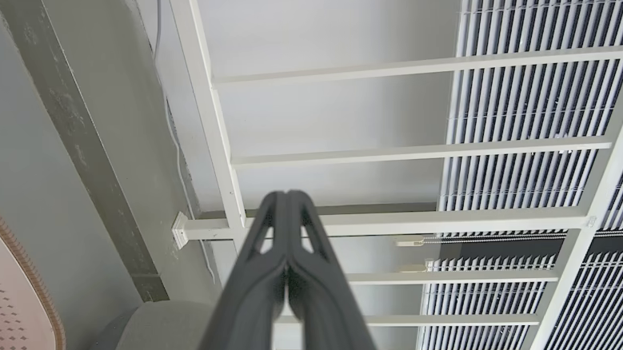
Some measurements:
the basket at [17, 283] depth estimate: 413 mm
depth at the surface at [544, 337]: 1111 mm
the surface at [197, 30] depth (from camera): 684 mm
